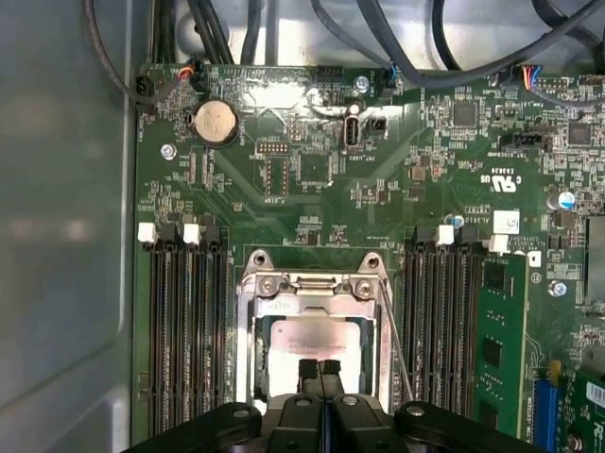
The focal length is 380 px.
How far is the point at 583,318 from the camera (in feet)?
0.608

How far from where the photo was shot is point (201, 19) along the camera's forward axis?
19.2 centimetres

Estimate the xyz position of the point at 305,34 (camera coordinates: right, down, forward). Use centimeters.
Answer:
(0.3, -10.5, 19.8)

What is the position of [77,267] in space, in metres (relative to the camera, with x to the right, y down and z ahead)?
(-0.086, 0.014, 0.144)

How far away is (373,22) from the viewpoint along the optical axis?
0.452 feet

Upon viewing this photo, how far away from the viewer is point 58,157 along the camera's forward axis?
131 mm

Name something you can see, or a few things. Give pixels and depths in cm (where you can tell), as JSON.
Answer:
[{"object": "green circuit board", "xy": [312, 180], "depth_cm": 18.5}, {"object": "thin wire locking lever", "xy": [398, 344]}, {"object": "cpu cover", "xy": [312, 286], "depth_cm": 17.9}]

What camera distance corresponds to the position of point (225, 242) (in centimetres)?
18.5

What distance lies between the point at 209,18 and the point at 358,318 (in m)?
0.170

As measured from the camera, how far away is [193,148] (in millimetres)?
185

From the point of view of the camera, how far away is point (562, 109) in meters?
0.185

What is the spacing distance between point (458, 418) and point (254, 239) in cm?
11.6

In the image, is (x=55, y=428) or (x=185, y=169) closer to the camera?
(x=55, y=428)

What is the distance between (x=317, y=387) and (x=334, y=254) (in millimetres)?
68

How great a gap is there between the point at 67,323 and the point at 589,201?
0.241 metres

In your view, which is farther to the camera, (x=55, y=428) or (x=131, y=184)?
(x=131, y=184)

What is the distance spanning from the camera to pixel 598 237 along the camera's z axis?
180 mm

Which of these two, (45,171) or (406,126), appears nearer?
(45,171)
